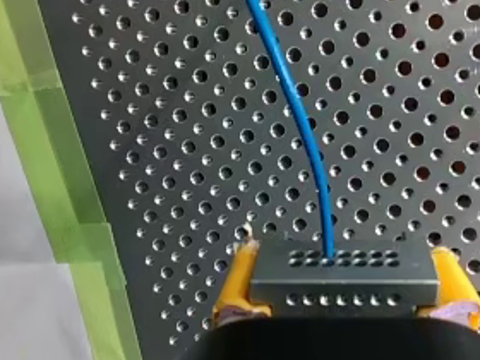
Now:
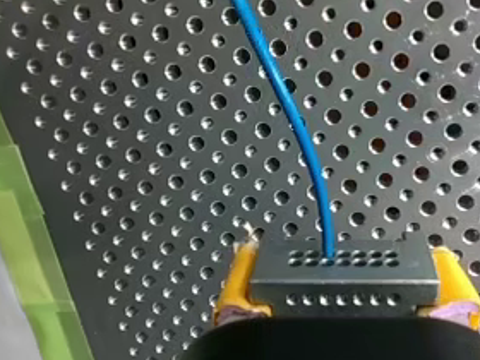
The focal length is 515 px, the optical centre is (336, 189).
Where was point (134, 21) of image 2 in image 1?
[224, 124]
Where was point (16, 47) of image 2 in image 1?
[118, 140]
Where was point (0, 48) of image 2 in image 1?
[105, 141]
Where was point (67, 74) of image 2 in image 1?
[161, 165]
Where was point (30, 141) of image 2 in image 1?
[121, 220]
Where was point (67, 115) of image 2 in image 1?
[157, 200]
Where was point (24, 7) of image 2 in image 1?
[129, 108]
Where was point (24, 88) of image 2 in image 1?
[122, 175]
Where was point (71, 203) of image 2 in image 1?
[152, 276]
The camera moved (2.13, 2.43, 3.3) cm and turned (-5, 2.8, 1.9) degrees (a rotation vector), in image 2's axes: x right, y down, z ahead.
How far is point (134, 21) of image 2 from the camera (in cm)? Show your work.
Match in image 1: (224, 124)
Lens distortion: small
Corrected for the turn = (224, 124) rotated by (5, -2.8, -1.9) degrees = (193, 81)
Parallax in y = 81 - 21 = 60 px
Pixels from centre = 81 - 189 = -108 px
Depth = (focal length * move down - pixels from centre * move ahead) / parallax = (515 * 2.43 - (-108) * 3.3) / 60 = (1251.45 - (-356.4)) / 60 = 1607.85 / 60 = 26.8 cm
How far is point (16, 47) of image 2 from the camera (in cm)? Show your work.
Match in image 1: (118, 140)
Lens distortion: small
Corrected for the turn = (118, 140) rotated by (5, -2.8, -1.9) degrees = (83, 100)
Parallax in x = 83 - 16 = 67 px
Pixels from centre = 83 - 336 = -253 px
Depth = (focal length * move right - pixels from centre * move ahead) / parallax = (515 * 2.13 - (-253) * 3.3) / 67 = (1096.95 - (-834.9)) / 67 = 1931.85 / 67 = 28.8 cm
